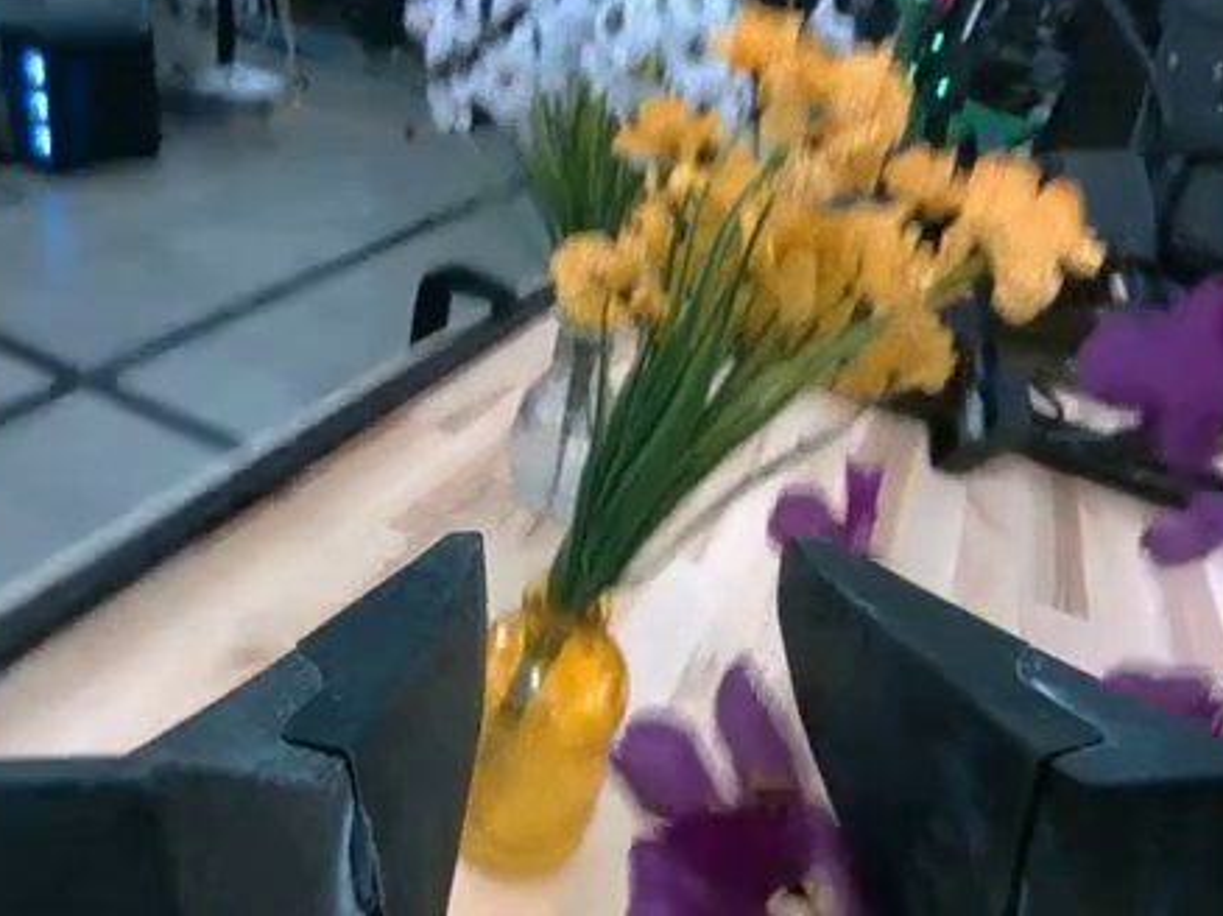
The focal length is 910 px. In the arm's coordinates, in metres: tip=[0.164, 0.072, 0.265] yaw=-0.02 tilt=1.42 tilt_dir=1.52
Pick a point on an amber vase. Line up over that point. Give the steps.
Amber vase: pixel (543, 735)
Where the gripper would land: below the image
Error right in the image ~ 0.023 m
Error up in the image ~ 0.153 m
Image right, in the arm's axes = (cos(yaw), sin(yaw)) = (cos(-0.02), sin(-0.02)) = (1.000, -0.020)
Image up, in the arm's axes = (-sin(yaw), cos(yaw)) = (0.020, 1.000)
Move = error right * image right + error up * image up = 0.023 * (1.000, -0.020) + 0.153 * (0.020, 1.000) = (0.026, 0.153) m
Goal = tip + move = (0.164, 0.072) + (0.026, 0.153) = (0.190, 0.225) m
Distance to move = sqrt(0.026**2 + 0.153**2) = 0.155 m
Lined up before moving (within 0.02 m)? 0.155 >= 0.02, so no
